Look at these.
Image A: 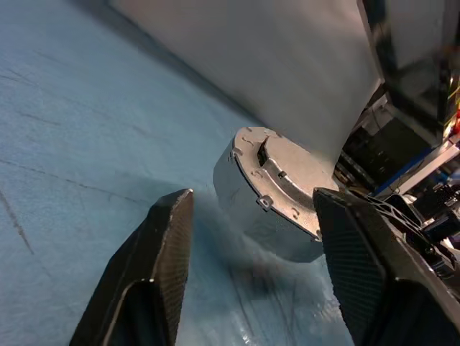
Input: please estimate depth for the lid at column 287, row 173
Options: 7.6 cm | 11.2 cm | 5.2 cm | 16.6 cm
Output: 16.6 cm
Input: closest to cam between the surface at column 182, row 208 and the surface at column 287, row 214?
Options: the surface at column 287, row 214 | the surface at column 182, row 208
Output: the surface at column 182, row 208
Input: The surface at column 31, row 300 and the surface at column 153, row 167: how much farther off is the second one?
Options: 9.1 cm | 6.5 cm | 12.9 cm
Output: 12.9 cm
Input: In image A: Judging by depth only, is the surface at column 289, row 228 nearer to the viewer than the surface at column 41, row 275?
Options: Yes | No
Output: No
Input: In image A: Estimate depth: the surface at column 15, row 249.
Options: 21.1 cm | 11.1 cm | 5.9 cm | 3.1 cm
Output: 11.1 cm
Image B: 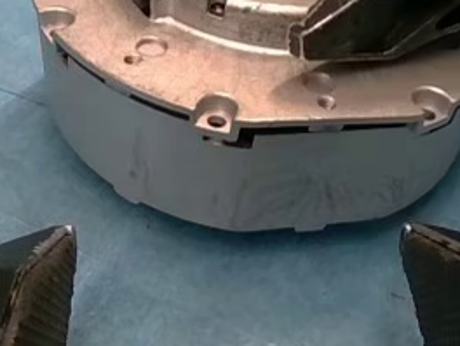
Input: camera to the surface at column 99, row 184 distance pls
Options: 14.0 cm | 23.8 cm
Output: 14.0 cm
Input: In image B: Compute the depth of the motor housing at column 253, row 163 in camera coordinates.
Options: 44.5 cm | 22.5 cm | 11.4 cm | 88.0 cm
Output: 11.4 cm
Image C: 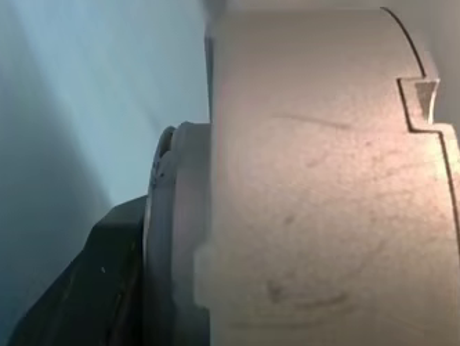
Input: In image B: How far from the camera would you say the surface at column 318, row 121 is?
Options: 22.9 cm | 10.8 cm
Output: 10.8 cm
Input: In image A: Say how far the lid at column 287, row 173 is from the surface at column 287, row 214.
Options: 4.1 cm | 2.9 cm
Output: 2.9 cm
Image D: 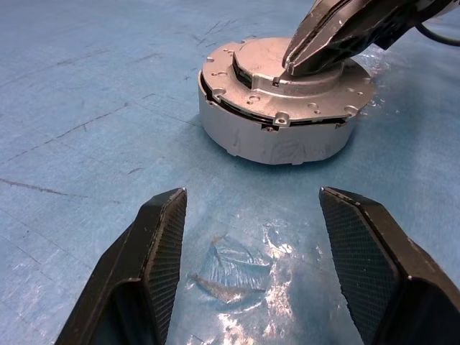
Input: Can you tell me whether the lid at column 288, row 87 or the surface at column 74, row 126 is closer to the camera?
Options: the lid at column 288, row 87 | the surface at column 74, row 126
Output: the lid at column 288, row 87
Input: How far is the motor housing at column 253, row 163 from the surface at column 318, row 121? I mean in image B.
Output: 1.3 cm
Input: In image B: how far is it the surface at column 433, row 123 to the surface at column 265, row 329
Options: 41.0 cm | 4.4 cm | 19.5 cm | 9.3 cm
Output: 4.4 cm
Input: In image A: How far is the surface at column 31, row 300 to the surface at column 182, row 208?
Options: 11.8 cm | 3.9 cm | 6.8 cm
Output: 6.8 cm
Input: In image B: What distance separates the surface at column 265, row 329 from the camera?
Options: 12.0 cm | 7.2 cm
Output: 12.0 cm
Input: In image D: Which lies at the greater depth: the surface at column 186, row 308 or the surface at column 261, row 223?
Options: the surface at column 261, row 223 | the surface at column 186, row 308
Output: the surface at column 261, row 223
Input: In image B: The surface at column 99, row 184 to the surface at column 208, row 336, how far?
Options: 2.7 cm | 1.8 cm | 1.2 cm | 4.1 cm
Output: 4.1 cm
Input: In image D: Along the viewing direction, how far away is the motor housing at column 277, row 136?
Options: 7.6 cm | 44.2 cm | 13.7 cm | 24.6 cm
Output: 13.7 cm
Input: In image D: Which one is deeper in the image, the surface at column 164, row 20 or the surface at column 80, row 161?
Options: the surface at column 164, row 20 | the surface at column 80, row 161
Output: the surface at column 164, row 20
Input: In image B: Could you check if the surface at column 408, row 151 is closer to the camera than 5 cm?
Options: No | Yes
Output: No
